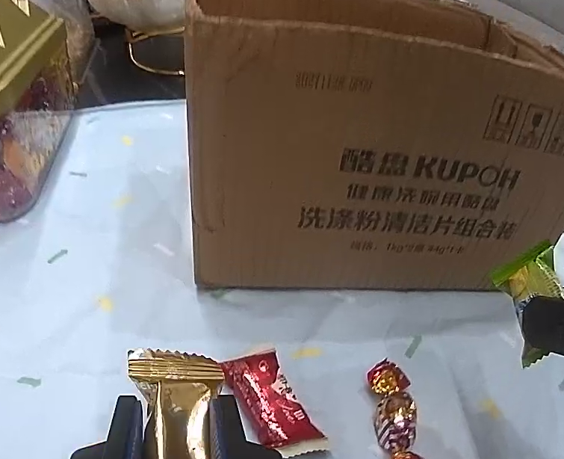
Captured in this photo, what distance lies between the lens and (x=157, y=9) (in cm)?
43.7

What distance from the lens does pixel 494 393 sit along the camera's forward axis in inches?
8.86

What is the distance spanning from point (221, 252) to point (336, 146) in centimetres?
8.1

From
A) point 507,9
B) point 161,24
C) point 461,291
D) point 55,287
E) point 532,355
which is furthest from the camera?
point 507,9

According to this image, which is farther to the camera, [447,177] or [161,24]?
[161,24]

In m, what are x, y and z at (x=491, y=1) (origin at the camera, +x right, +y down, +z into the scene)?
(0.908, -0.945, 1.595)

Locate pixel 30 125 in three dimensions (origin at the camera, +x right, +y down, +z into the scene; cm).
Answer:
(-17.6, -8.1, 29.1)

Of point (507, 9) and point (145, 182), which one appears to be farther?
point (507, 9)

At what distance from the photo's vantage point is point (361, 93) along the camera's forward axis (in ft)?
0.61

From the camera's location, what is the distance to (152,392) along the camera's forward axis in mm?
112

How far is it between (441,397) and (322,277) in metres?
0.09

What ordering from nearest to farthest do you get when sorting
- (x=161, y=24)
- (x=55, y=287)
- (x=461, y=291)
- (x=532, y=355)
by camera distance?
(x=532, y=355) < (x=55, y=287) < (x=461, y=291) < (x=161, y=24)

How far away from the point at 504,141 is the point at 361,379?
139mm

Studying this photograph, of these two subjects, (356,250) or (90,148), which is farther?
(90,148)

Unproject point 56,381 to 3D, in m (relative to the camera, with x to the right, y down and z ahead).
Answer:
(-0.109, 0.074, 0.197)

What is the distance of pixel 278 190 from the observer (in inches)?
8.45

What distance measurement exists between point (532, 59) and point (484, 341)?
0.19 m

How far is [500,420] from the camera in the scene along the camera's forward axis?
212 millimetres

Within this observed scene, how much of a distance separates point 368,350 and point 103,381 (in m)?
0.14

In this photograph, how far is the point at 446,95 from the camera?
0.625 ft

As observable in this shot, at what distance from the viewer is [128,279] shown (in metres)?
0.26

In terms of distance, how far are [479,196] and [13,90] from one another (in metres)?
0.28

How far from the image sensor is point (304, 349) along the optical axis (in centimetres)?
23.3
